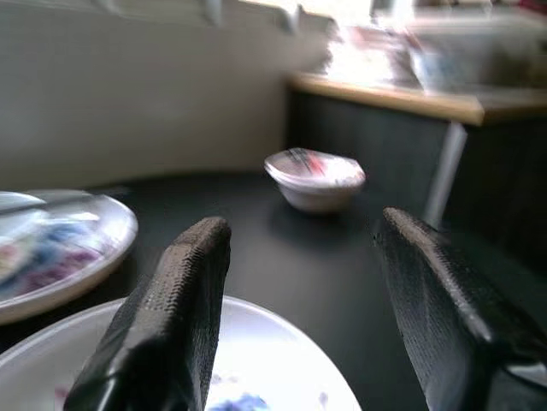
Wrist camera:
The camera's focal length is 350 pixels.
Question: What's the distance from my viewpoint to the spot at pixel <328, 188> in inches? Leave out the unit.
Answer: 17.3

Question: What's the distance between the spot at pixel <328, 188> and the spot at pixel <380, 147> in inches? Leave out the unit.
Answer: 6.9

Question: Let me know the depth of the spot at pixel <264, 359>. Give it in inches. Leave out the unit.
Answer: 8.3

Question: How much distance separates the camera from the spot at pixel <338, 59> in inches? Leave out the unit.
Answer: 28.5

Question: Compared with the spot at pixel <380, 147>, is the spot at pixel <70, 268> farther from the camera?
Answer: Nope

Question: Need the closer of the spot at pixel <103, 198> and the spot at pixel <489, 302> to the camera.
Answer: spot at pixel <489, 302>

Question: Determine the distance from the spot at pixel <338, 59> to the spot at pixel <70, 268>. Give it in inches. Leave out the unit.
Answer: 25.1

